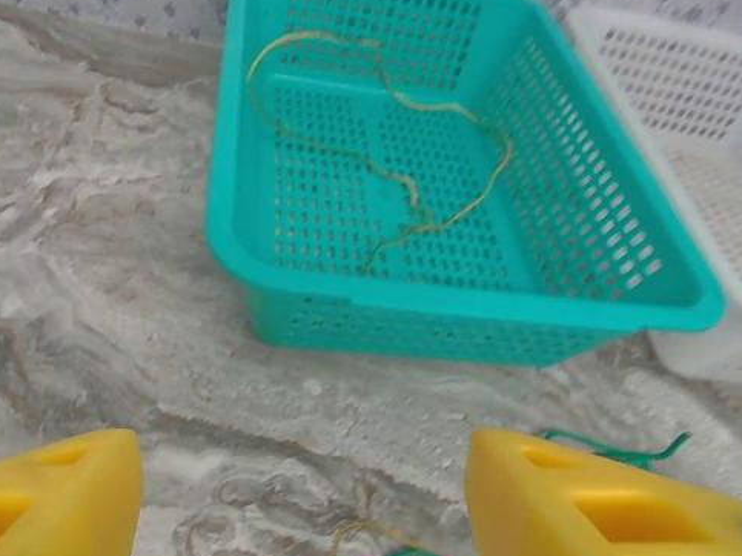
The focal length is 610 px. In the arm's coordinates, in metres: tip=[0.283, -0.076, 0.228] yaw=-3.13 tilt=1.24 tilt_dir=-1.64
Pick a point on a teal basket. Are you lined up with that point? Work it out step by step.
Teal basket: at (575, 258)
Where the gripper would land, going straight down: below the picture
Offset right in the picture ≈ 0.215 m
Offset up in the picture ≈ 0.226 m
Picture right, in the arm's axes = (cos(yaw), sin(yaw)) = (cos(-3.13), sin(-3.13)) = (-1.000, -0.012)
Picture up, in the arm's axes = (-sin(yaw), cos(yaw)) = (0.012, -1.000)
Move = offset right × picture right + offset up × picture up = 0.215 × (-1.000, -0.012) + 0.226 × (0.012, -1.000) = (-0.212, -0.229) m
Goal = tip + move = (0.283, -0.076) + (-0.212, -0.229) = (0.071, -0.305) m
Length of the move = √((-0.212)² + (-0.229)²) = 0.312 m
Lined up (within 0.02 m)? 0.312 ≥ 0.02, so no
